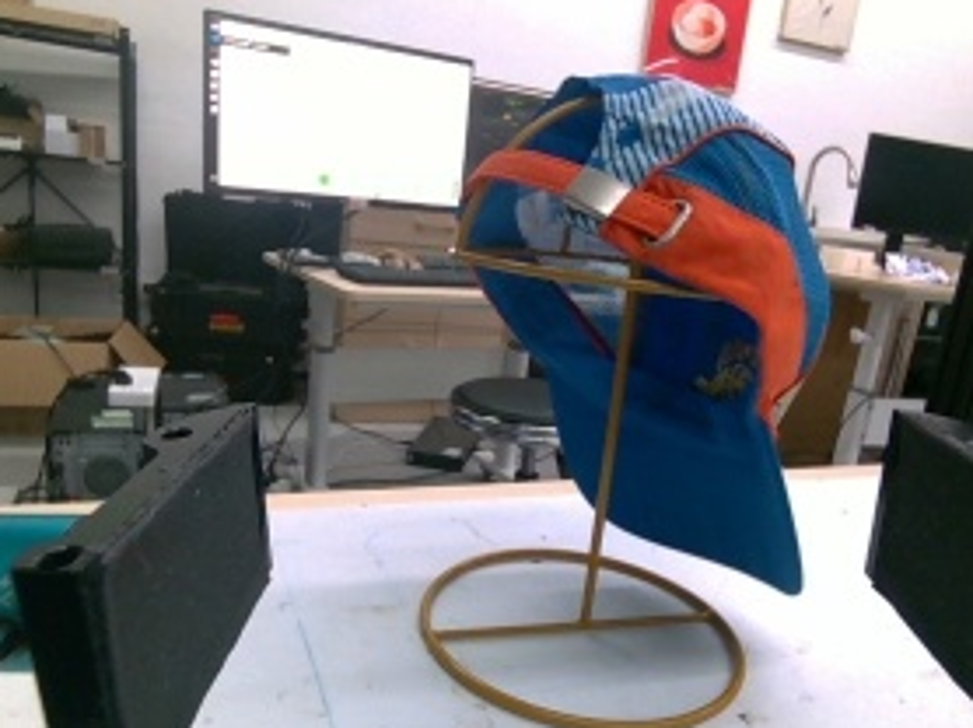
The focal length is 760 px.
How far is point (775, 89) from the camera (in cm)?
343.0
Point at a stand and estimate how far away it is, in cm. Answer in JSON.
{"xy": [586, 624], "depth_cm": 37.0}
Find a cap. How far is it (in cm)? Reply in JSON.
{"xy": [663, 323], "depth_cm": 38.0}
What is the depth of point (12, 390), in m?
2.17
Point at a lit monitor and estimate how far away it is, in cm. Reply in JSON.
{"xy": [337, 113], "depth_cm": 168.0}
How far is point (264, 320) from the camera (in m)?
2.71
